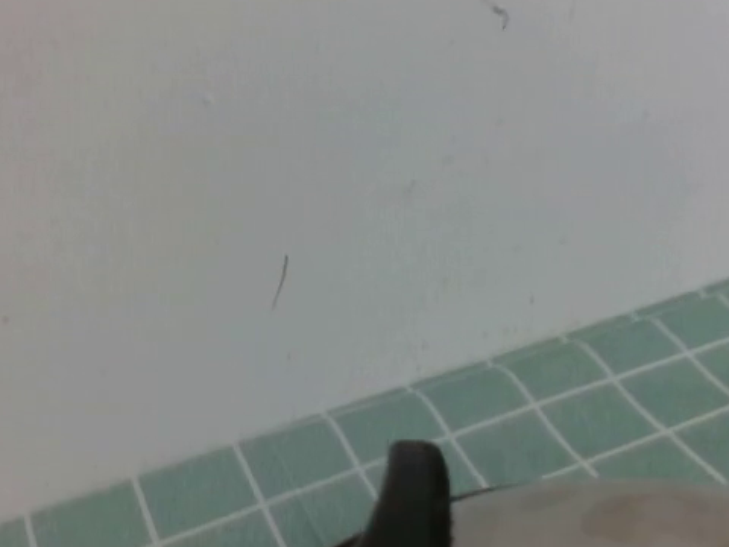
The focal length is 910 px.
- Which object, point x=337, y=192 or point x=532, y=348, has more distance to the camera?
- That's point x=532, y=348.
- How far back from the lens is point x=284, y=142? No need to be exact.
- Approximately 0.40 metres.
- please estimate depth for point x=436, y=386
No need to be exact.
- Close to 0.51 metres.
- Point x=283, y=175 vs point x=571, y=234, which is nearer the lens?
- Point x=283, y=175 is nearer the lens.
